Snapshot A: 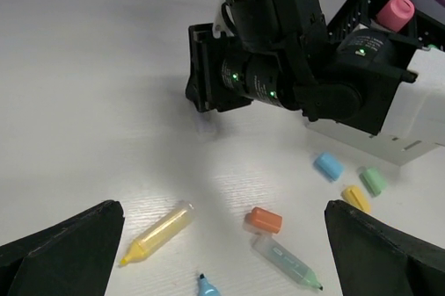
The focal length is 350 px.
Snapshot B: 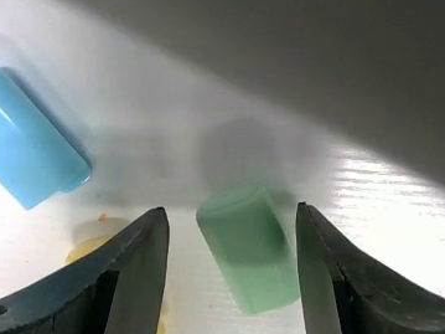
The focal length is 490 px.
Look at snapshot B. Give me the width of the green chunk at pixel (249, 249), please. 23 mm
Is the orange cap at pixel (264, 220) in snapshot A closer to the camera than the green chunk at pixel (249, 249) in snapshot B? No
